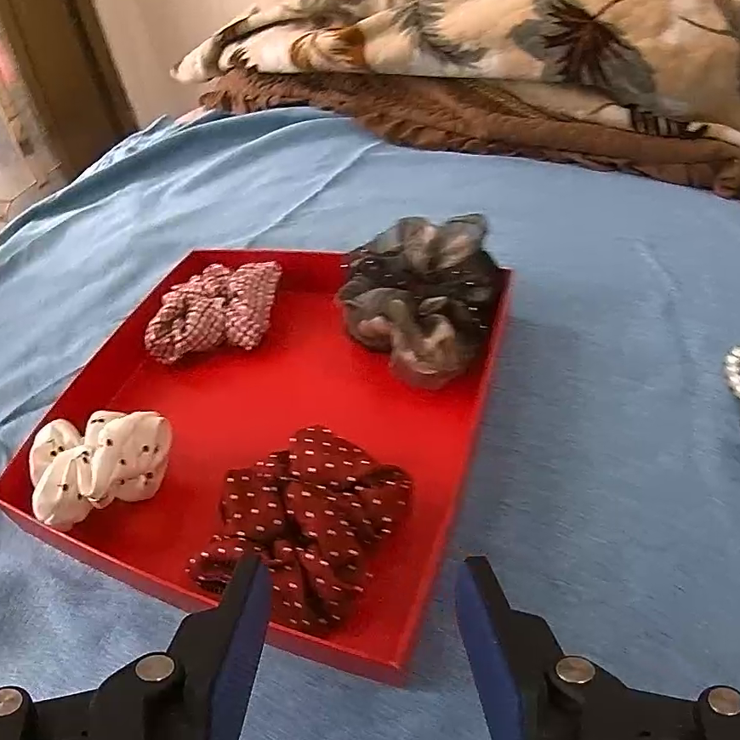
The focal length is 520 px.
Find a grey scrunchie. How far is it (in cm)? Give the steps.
Location: (420, 294)
Endpoints: (345, 326), (503, 276)
Apparent size = √((503 − 345)² + (326 − 276)²) = 166 px
True size ≈ 9.6 cm
Distance = focal length × true size ÷ apparent size = 520 × 9.6 ÷ 166 = 30.1 cm
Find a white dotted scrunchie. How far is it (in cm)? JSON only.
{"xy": [100, 463], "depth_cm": 21.6}
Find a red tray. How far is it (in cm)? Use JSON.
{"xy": [277, 398], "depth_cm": 30.0}
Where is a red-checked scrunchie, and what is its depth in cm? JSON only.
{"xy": [213, 310], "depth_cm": 32.3}
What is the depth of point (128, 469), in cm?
23.1
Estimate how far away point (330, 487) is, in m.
0.222
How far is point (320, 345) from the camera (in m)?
0.324
